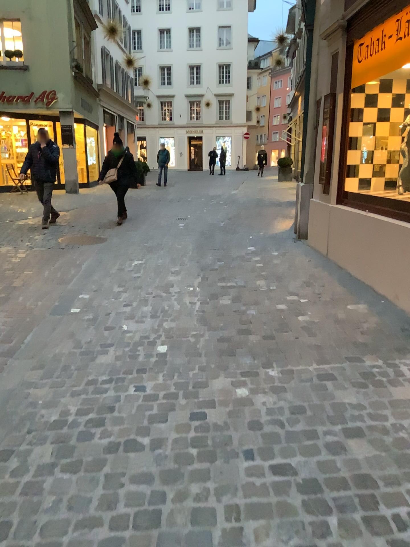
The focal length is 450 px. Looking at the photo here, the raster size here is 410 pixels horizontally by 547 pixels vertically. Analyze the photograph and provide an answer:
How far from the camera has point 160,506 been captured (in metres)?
1.67

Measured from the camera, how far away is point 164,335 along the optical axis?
10.7 ft

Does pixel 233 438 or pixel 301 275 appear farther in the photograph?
pixel 301 275

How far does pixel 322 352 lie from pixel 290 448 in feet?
3.40

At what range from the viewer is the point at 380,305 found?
145 inches

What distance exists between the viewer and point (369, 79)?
427 centimetres

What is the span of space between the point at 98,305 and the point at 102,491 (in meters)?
2.32

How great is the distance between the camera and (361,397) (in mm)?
2340

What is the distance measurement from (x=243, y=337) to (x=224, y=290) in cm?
110

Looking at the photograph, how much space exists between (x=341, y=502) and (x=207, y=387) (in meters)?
1.01

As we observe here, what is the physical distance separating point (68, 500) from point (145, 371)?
1.04m

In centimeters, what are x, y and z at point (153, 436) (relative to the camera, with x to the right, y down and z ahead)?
(-23, 78, 208)

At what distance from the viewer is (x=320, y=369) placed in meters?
2.67

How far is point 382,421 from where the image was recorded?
2.13 m

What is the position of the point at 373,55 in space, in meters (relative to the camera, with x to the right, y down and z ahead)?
(1.58, -1.97, 4.20)

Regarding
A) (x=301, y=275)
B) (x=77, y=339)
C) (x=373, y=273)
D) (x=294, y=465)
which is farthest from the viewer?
(x=301, y=275)

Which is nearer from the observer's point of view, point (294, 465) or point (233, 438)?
point (294, 465)

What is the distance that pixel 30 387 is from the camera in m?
2.57

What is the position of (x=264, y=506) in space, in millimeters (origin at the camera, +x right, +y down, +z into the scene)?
(222, 875, 1655)

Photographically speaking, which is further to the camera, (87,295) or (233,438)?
(87,295)

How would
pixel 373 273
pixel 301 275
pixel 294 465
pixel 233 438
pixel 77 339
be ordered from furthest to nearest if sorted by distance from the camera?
1. pixel 301 275
2. pixel 373 273
3. pixel 77 339
4. pixel 233 438
5. pixel 294 465

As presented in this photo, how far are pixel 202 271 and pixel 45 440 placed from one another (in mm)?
2997

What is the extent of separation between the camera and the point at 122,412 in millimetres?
2285
